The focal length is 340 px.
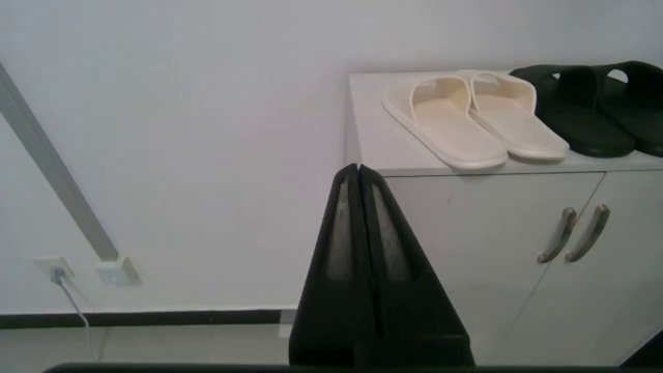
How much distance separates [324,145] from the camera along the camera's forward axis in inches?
22.07

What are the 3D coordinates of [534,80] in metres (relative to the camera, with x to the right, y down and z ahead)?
(0.242, -0.130, 0.392)

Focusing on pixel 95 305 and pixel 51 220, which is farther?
pixel 95 305

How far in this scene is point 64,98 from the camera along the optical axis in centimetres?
49.6

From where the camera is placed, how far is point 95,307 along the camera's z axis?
0.816m

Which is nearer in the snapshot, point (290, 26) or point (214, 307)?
point (290, 26)

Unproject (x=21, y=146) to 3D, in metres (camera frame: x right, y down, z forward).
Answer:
(-0.494, -0.070, 0.535)

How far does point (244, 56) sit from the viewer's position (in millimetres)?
471

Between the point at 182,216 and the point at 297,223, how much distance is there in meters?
0.220

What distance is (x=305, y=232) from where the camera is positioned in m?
0.680

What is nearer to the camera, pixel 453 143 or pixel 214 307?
pixel 453 143

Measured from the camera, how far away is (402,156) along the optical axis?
30.6 cm

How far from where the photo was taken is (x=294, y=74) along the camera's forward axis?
490 millimetres

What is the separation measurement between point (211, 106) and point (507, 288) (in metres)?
0.483

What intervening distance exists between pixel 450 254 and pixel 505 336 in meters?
0.235

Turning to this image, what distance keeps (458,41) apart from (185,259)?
0.657 m

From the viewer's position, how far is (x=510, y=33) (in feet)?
1.551

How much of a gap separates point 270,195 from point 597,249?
483mm

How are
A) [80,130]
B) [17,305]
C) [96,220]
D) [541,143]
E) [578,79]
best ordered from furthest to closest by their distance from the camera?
[17,305] → [96,220] → [80,130] → [578,79] → [541,143]

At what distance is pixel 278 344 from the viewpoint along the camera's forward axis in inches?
32.90

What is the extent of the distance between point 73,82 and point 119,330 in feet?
2.149

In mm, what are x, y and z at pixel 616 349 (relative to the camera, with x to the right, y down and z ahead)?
(465, 258, 533)

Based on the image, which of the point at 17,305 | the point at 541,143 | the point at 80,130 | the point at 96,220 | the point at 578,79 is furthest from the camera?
the point at 17,305
